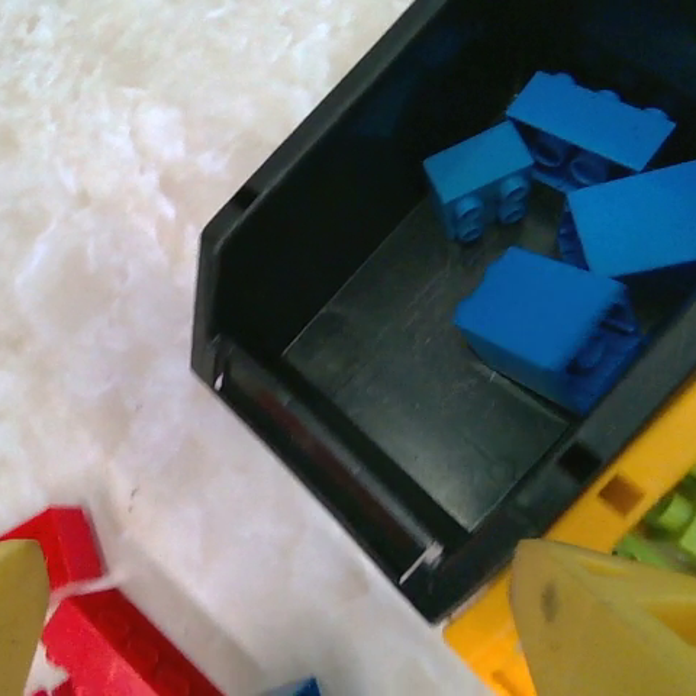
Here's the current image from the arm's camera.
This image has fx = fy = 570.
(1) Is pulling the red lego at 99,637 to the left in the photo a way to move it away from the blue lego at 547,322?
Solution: yes
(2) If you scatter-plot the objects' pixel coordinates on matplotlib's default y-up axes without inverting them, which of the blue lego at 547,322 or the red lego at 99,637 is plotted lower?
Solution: the blue lego
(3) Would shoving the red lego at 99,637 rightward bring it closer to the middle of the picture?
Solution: yes
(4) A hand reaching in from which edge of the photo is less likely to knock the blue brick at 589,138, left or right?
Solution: left
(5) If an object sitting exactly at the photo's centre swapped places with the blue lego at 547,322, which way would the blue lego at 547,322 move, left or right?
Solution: left
